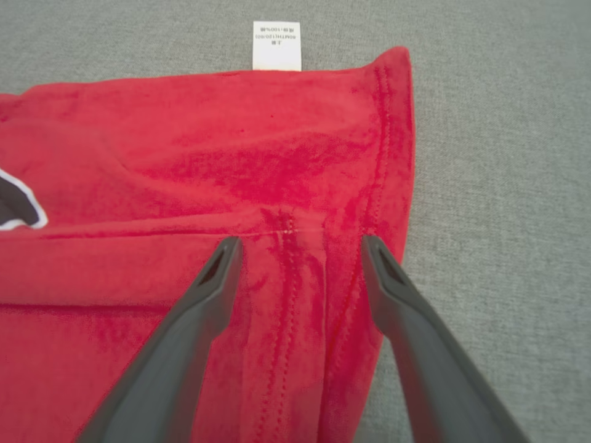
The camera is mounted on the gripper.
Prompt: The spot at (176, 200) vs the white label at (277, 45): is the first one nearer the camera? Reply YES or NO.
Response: YES

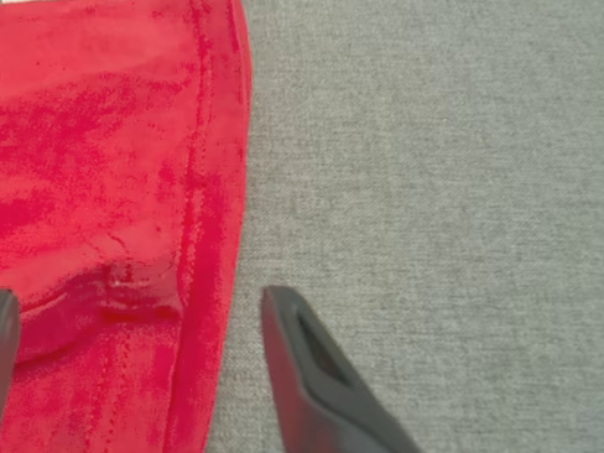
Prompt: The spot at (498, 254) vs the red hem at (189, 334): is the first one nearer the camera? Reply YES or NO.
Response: NO

